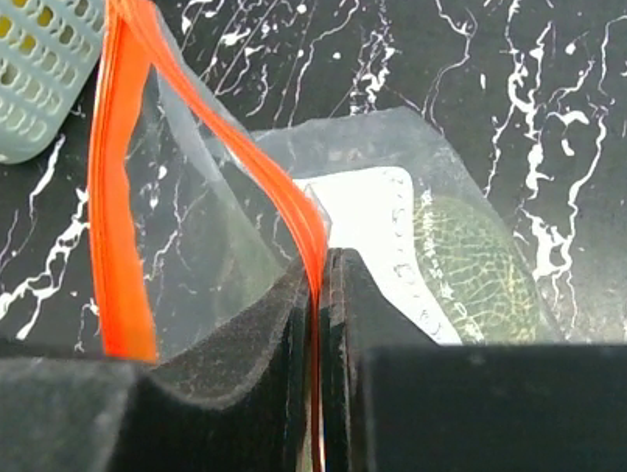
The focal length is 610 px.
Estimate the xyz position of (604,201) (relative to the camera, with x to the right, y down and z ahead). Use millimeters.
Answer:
(173, -20, 351)

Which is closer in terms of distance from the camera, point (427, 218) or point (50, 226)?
point (427, 218)

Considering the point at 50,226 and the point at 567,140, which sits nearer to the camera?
the point at 567,140

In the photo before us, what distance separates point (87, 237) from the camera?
1.467 feet

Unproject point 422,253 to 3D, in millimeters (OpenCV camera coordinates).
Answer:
(64, 10, 359)

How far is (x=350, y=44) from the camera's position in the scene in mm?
417

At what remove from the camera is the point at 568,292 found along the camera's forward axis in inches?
13.64

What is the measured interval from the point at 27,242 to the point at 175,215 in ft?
0.368

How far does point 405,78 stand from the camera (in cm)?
40.1

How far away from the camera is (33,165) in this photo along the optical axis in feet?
1.529

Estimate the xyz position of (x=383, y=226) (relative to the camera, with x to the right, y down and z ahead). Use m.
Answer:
(0.042, -0.006, 0.365)

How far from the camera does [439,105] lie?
1.283 ft

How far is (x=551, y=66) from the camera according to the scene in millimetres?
376

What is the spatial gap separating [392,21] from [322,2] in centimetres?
5.5

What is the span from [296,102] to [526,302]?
200 millimetres

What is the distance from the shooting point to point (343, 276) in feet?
0.393

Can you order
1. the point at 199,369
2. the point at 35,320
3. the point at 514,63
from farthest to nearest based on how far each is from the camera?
1. the point at 35,320
2. the point at 514,63
3. the point at 199,369

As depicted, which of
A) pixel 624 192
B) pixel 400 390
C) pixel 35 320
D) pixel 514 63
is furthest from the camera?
pixel 35 320

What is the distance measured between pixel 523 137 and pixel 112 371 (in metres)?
0.371

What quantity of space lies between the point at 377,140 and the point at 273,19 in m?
0.127

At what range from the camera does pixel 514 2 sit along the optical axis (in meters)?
0.392
